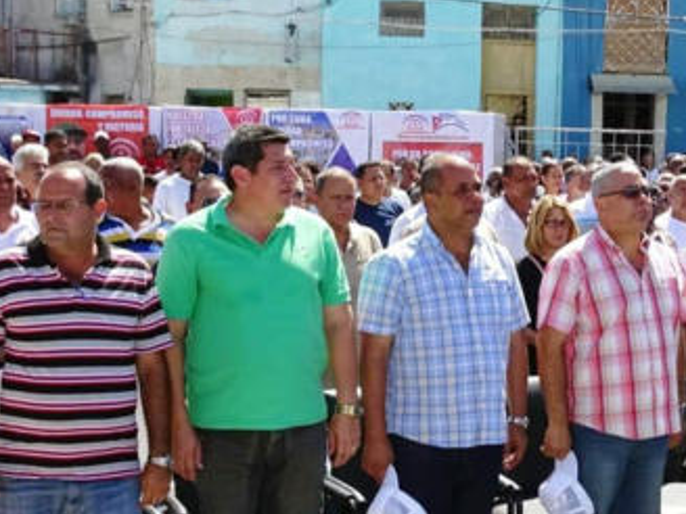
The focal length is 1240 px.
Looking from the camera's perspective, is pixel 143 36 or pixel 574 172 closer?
pixel 574 172

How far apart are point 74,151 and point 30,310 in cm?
968

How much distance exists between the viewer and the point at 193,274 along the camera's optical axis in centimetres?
397

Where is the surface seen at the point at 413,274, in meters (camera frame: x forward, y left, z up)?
(4.31, -0.24, -0.06)

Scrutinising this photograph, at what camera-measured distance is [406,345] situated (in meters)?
4.31

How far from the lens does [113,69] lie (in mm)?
32855

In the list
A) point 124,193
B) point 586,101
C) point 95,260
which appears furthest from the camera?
point 586,101

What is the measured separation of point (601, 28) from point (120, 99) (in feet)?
40.7

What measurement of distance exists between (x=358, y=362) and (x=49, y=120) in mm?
14985

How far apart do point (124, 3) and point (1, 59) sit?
7218mm

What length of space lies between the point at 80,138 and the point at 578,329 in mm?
13437

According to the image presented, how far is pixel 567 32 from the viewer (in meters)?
30.3

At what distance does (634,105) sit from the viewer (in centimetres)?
3055

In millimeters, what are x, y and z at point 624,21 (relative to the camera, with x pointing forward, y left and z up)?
(30207, -6884, 5764)

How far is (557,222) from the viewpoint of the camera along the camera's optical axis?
6.43 meters

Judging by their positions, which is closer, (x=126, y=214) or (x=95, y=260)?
(x=95, y=260)

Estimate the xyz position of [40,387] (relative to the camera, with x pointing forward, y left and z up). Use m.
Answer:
(3.84, 0.91, -0.40)

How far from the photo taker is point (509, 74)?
30.6 metres

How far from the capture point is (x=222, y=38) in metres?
31.1

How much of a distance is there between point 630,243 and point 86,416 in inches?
80.4

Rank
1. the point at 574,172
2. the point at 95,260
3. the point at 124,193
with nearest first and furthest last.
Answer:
1. the point at 95,260
2. the point at 124,193
3. the point at 574,172

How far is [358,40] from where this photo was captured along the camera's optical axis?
30701mm

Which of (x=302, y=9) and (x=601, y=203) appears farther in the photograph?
(x=302, y=9)
